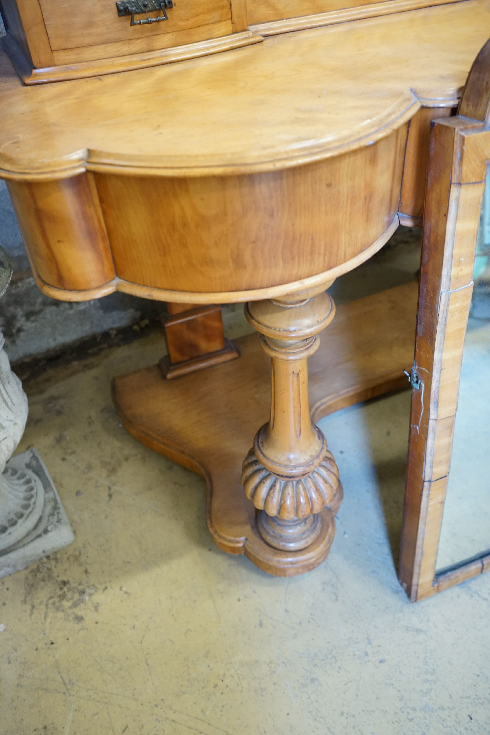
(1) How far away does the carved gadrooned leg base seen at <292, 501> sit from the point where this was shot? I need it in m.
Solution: 1.546 m.
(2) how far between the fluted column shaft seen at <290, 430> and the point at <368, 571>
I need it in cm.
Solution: 35.1 cm.
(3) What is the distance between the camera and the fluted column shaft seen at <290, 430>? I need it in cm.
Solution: 147.7 cm.
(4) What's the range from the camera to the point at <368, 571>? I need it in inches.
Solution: 64.3 in.
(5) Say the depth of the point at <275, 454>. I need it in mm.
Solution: 1511 mm.
